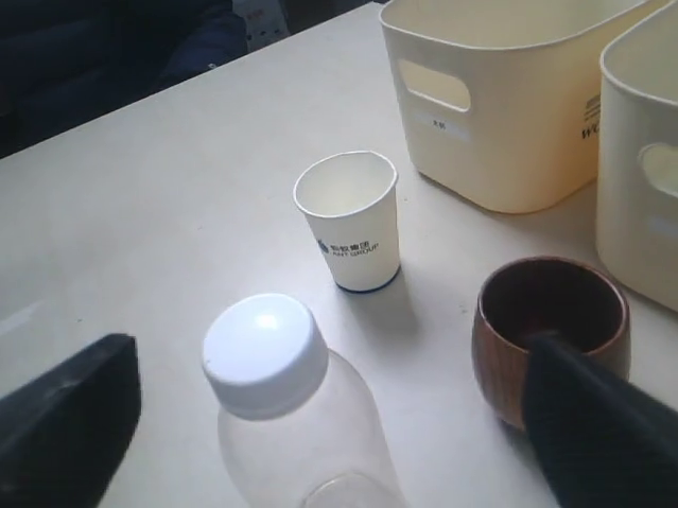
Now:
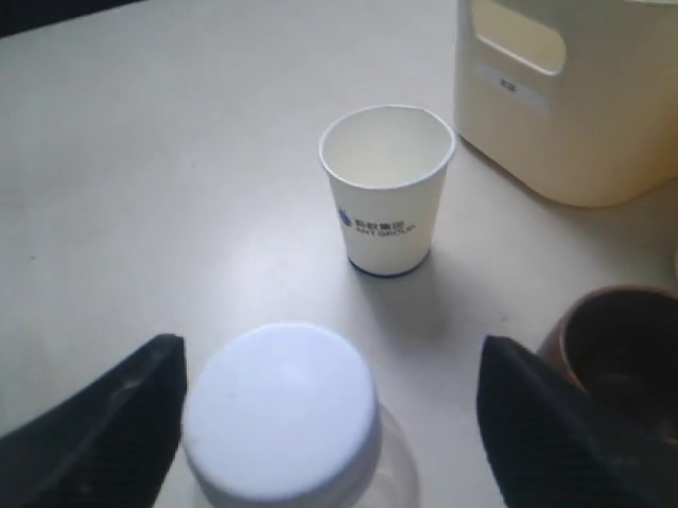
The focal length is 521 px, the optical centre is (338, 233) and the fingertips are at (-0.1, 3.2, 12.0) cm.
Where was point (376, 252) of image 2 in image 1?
[353, 272]
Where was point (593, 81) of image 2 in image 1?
[493, 111]
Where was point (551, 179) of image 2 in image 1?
[488, 194]
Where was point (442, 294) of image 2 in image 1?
[414, 299]
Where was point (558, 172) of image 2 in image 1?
[490, 187]
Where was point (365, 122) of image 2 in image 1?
[328, 168]
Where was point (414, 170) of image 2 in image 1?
[369, 198]
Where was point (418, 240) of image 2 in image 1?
[386, 256]
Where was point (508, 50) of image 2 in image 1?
[432, 97]
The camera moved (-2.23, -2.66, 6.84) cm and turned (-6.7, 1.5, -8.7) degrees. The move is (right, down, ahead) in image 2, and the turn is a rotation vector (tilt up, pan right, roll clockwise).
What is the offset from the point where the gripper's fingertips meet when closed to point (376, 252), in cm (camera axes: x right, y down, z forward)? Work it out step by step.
In image 1: (353, 272)
Lens distortion: small
Without the rotation = (353, 272) rotated by (6.7, -1.5, 8.7) degrees = (338, 212)
Parallax in y = 212 - 252 = -40 px
Pixels from centre = 212 - 233 = -21 px
Depth = (focal length · move down - pixels from centre · move ahead) / parallax = (521 · (-2.66) - (-21) · 6.84) / (-40) = (-1385.86 - (-143.64)) / (-40) = -1242.22 / (-40) = 31.1 cm
Right of the camera = (x - centre x) · depth / focal length = (376 - 338) · 31.1 / 521 = 2.3 cm
Down from the camera = (y - centre y) · depth / focal length = (252 - 233) · 31.1 / 521 = 1.1 cm
Offset = (right, down, depth) - fingertips = (2.3, 1.1, 31.1) - (-0.1, 3.2, 12.0) = (2.4, -2.1, 19.1) cm
Between the fingers? no
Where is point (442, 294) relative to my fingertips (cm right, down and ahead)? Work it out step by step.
In image 1: (414, 299)
Lens distortion: small
Without the rotation = (414, 299) rotated by (6.7, -1.5, 8.7) degrees = (393, 247)
Parallax in x = 393 - 442 = -49 px
Pixels from centre = 393 - 338 = 55 px
Depth = (focal length · move right - pixels from centre · move ahead) / parallax = (521 · (-2.23) - 55 · 6.84) / (-49) = (-1161.83 - 376.2) / (-49) = -1538.03 / (-49) = 31.4 cm
Right of the camera = (x - centre x) · depth / focal length = (442 - 338) · 31.4 / 521 = 6.3 cm
Down from the camera = (y - centre y) · depth / focal length = (294 - 233) · 31.4 / 521 = 3.7 cm
Offset = (right, down, depth) - fingertips = (6.3, 3.7, 31.4) - (-0.1, 3.2, 12.0) = (6.4, 0.5, 19.4) cm
Between the fingers? no
